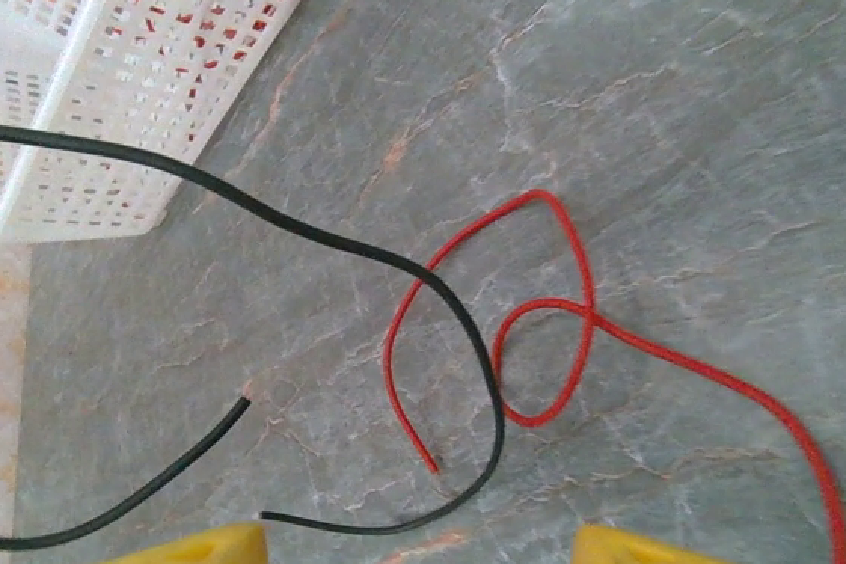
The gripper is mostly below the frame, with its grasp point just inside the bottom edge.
Please say distance from gripper finger tip until the white basket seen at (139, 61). Answer in metres. Return JSON. Answer: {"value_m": 0.298}
